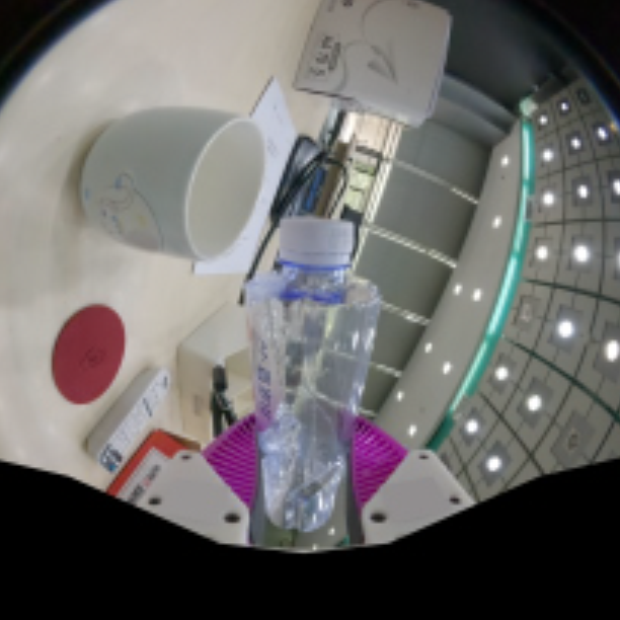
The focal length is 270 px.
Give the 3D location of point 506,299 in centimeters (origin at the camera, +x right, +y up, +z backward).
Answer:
(261.3, 14.6, -281.2)

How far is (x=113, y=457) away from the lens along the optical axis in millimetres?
172

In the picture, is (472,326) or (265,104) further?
(472,326)

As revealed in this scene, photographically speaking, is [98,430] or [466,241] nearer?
[98,430]

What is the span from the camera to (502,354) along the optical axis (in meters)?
2.46

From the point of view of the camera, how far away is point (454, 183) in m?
4.11

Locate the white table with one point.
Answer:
(56, 262)

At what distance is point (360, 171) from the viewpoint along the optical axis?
171.77 inches

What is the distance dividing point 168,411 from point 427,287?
17.397 ft

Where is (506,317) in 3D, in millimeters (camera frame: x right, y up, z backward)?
(2471, -91, -2659)

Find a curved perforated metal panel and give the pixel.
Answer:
(557,278)

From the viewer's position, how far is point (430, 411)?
3723mm

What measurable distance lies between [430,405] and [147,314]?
14.583 ft

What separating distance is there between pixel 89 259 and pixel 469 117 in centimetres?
531.8

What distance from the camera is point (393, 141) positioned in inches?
159.55

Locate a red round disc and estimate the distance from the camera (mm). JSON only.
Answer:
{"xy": [101, 351], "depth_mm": 172}

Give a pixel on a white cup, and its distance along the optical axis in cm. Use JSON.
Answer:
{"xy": [183, 180], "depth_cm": 8.7}

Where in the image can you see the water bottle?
(311, 399)

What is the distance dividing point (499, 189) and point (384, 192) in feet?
7.25

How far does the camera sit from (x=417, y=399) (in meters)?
4.36

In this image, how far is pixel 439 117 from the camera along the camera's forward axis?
3.48 metres

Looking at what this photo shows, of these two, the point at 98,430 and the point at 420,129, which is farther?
the point at 420,129

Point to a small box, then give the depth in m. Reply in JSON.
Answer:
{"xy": [138, 423], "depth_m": 0.219}
